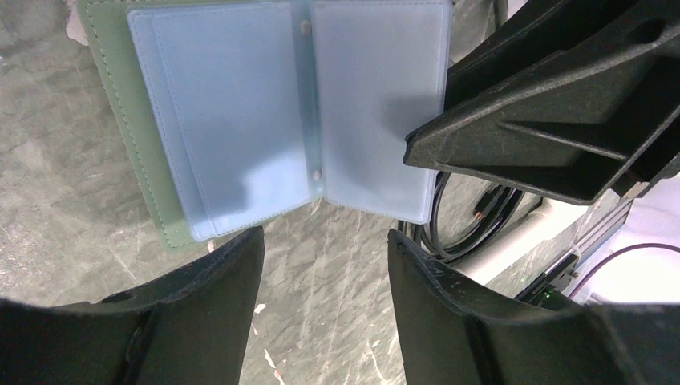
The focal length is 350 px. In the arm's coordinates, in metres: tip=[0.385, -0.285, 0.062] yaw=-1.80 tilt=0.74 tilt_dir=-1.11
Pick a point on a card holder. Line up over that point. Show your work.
Card holder: pixel (293, 86)
Spot straight below the gripper: (286, 203)
Offset right in the picture ≈ 0.008 m
Offset up in the picture ≈ 0.057 m
Picture right, in the arm's axes = (cos(yaw), sin(yaw)) = (cos(-1.80), sin(-1.80)) = (-0.227, -0.974)
Picture up, in the arm's axes = (-sin(yaw), cos(yaw)) = (0.974, -0.227)
Move = offset right × picture right + offset up × picture up = 0.008 × (-0.227, -0.974) + 0.057 × (0.974, -0.227) = (0.054, -0.021) m
Goal = tip + move = (0.385, -0.285) + (0.054, -0.021) = (0.439, -0.306) m
Length of the move = √(0.054² + (-0.021)²) = 0.058 m
Lined up before moving (within 0.02 m)? 0.058 ≥ 0.02, so no
